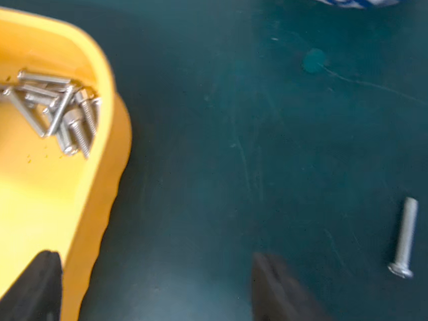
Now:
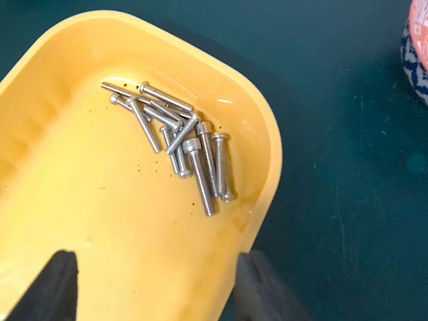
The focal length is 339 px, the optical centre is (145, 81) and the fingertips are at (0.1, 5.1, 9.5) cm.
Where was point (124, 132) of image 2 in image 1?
[10, 126]
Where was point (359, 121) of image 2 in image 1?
[248, 35]
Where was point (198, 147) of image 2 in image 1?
[79, 117]
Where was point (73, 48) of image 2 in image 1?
out of view
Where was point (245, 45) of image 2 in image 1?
out of view
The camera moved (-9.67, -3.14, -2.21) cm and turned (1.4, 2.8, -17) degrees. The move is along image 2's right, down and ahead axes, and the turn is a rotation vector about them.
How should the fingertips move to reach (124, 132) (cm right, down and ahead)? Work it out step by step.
In image 1: (10, 126)
Lens distortion: small
With the camera's turn undone = (10, 126) rotated by (-1.4, -2.8, 17) degrees = (-18, 90)
Shift in x = -18 − 124 = -142 px
Pixels from centre = -18 − 145 = -163 px
Depth = (focal length × move right − pixels from centre × move ahead) ÷ shift = (339 × (-9.67) − (-163) × (-2.21)) ÷ (-142) = (-3278.13 − 360.23) ÷ (-142) = -3638.36 ÷ (-142) = 25.6 cm
Right of the camera ≈ -1.6 cm
Down from the camera ≈ 3.6 cm
From the fingertips = (right, down, depth) − fingertips = (-1.6, 3.6, 25.6) − (0.1, 5.1, 9.5) = (-1.7, -1.5, 16.1) cm
If I closed now, would that point be between the fingertips? no
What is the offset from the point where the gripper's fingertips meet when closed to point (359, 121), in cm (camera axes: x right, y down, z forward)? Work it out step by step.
In image 1: (248, 35)
Lens distortion: small
With the camera's turn undone = (248, 35) rotated by (-1.4, -2.8, 17) degrees = (238, 73)
Shift in x = 238 − 359 = -121 px
Pixels from centre = 238 − 145 = 93 px
Depth = (focal length × move right − pixels from centre × move ahead) ÷ shift = (339 × (-9.67) − 93 × (-2.21)) ÷ (-121) = (-3278.13 − (-205.53)) ÷ (-121) = -3072.6 ÷ (-121) = 25.4 cm
Right of the camera ≈ 16.0 cm
Down from the camera ≈ 2.8 cm
From the fingertips = (right, down, depth) − fingertips = (16.0, 2.8, 25.4) − (0.1, 5.1, 9.5) = (15.9, -2.3, 15.9) cm
If I closed now, would that point be between the fingertips? no
